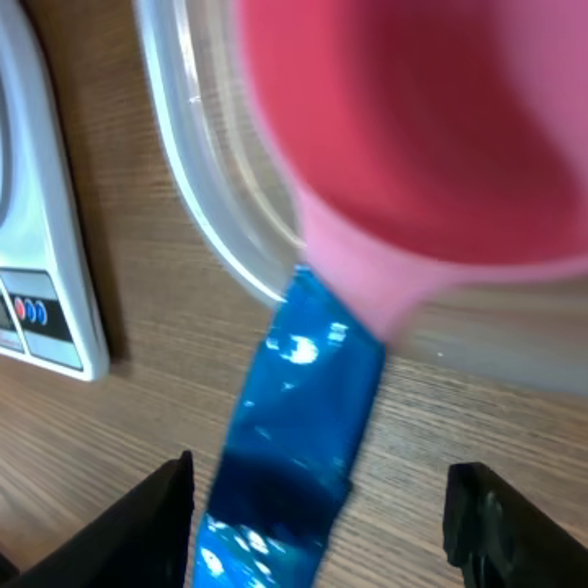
(1) How far do the arm's fingertips sit from the pink scoop in cm? Round it.
Solution: It's 9 cm.
(2) Question for the scene: gripper goes 10 cm ahead in its facing direction — is the white scale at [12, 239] still beyond it? Return a boolean.
Solution: True
(3) The white scale is on the left or the right of the end effector?
Solution: That's left.
